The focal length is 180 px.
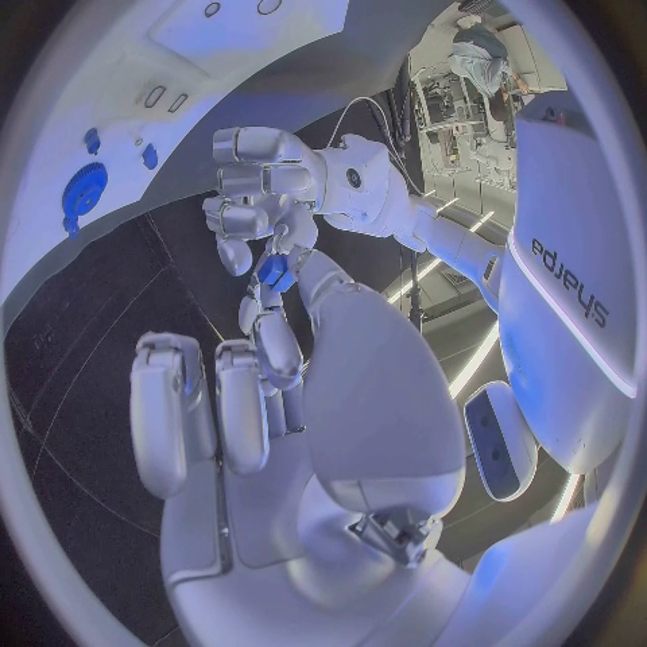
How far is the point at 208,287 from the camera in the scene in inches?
31.35

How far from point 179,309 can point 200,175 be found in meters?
0.57

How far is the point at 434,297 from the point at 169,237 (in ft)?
11.77

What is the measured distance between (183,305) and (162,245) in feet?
0.83

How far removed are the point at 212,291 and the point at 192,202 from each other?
36.2 cm

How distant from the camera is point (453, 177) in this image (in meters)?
2.91

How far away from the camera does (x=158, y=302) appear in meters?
0.61

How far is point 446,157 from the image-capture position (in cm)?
202.3

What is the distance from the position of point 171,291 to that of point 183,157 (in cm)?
64.5

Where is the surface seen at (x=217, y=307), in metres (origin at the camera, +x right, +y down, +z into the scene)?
(-0.505, -0.065, 0.843)

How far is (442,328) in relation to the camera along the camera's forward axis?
2.50 metres

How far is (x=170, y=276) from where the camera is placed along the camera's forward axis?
0.67 m

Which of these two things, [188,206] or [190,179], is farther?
[188,206]

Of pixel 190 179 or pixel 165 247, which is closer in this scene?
pixel 190 179

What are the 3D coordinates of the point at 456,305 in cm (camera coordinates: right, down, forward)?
(236.1, -25.5, 254.7)

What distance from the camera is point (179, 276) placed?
72.2 cm

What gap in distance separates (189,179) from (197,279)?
0.55 m

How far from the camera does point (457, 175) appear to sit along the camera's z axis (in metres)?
2.79

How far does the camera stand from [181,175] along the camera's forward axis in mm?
263

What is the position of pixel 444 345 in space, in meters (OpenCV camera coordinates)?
(1.946, 0.266, 2.378)
